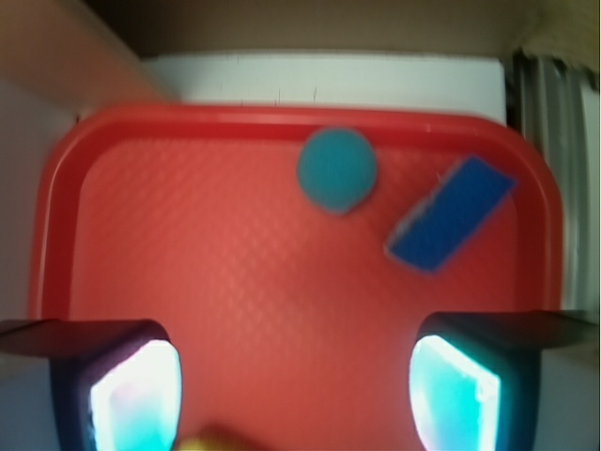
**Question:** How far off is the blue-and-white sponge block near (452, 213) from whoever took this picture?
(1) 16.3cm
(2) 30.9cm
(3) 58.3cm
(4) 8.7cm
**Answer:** 1

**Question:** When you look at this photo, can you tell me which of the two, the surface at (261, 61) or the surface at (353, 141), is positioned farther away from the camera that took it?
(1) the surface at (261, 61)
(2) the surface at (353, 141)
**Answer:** 1

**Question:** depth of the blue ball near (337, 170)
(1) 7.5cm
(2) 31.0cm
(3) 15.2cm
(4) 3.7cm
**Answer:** 3

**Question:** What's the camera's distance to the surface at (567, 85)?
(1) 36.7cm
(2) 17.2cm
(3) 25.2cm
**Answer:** 2

